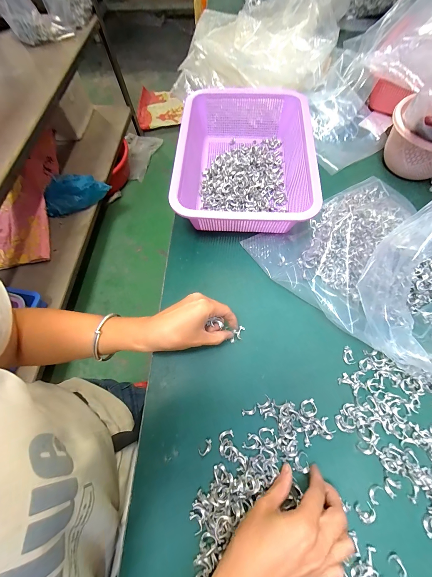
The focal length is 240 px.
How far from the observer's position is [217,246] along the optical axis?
413 mm

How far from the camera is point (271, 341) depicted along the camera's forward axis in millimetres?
350

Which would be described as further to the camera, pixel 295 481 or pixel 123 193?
pixel 123 193

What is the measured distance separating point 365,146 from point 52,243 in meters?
1.117

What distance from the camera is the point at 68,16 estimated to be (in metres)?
0.910

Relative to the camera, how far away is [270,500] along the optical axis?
0.246m

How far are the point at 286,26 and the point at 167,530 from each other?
3.321 feet

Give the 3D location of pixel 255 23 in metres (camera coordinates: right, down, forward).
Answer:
(0.102, -0.685, 0.633)

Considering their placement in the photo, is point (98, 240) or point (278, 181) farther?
point (98, 240)

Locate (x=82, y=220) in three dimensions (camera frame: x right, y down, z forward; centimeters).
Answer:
(-59.6, -30.4, 108.9)

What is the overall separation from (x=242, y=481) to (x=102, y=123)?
161.3 cm

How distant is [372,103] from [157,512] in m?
0.812

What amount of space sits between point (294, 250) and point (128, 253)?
1.037 meters

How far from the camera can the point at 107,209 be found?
1348 millimetres

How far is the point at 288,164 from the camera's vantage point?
46.4 centimetres

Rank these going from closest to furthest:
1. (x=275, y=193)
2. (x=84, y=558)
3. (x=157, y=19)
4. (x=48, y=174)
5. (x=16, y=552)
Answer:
(x=16, y=552) → (x=84, y=558) → (x=275, y=193) → (x=48, y=174) → (x=157, y=19)

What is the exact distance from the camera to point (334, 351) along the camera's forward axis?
1.119 feet

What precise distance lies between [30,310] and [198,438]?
0.902 ft

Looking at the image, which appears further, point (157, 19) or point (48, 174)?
point (157, 19)

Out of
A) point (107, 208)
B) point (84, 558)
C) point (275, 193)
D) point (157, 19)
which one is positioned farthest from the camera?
point (157, 19)

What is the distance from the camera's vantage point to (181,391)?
328 millimetres

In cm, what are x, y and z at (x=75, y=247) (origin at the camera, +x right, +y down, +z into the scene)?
(-60.2, -17.6, 104.4)

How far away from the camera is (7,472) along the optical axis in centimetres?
16.0
